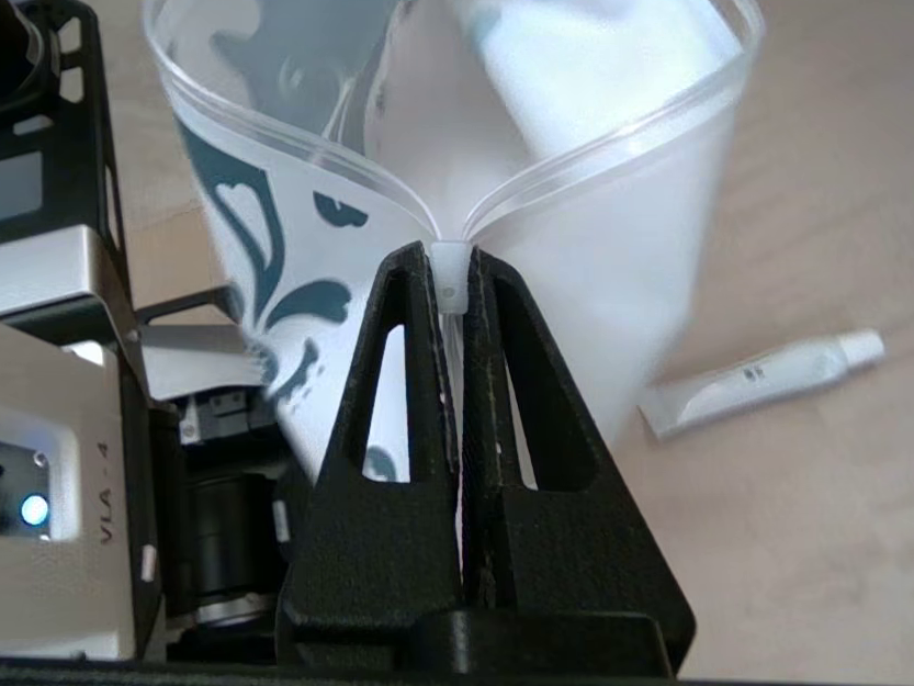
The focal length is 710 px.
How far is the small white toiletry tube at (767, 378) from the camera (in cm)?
21.4
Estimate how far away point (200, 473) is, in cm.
91.4
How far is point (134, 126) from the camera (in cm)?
139.3
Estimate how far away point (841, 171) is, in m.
0.24
